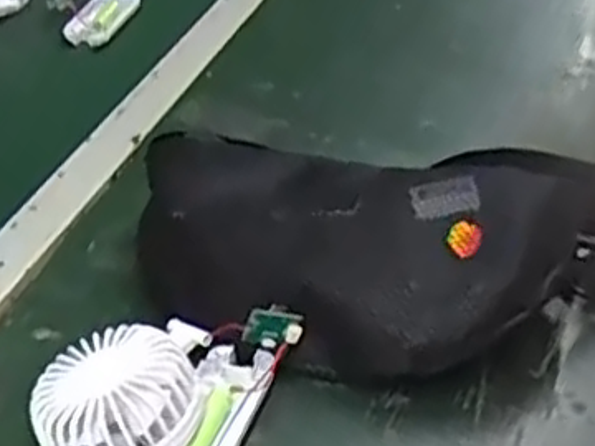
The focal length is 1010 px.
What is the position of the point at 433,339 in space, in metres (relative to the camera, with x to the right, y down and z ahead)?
(0.074, 0.064, 0.553)

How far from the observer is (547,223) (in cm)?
59.6

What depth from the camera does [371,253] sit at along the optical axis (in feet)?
1.904

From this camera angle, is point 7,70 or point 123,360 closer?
point 123,360

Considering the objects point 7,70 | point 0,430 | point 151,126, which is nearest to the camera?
point 0,430

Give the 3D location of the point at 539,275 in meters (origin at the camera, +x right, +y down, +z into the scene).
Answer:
(0.133, 0.029, 0.557)

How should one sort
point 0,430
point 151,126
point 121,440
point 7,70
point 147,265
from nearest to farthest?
point 121,440
point 0,430
point 147,265
point 151,126
point 7,70

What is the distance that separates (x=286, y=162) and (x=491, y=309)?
0.578 ft

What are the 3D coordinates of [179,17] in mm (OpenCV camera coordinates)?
(-142, -247, 1211)

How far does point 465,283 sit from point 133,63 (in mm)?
706

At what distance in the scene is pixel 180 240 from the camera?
620 millimetres

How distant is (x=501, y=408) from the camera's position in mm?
563

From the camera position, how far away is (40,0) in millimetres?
986

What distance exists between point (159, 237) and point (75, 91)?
0.449m

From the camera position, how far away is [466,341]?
1.810 ft

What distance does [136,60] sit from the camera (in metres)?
1.177

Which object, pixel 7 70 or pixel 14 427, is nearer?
pixel 14 427

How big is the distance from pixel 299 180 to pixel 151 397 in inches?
7.40

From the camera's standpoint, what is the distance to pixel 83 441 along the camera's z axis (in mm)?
500

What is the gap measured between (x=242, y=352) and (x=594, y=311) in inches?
8.50

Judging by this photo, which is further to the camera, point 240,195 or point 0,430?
point 240,195

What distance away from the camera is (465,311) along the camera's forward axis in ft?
1.827

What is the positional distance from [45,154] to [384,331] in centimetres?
62.2
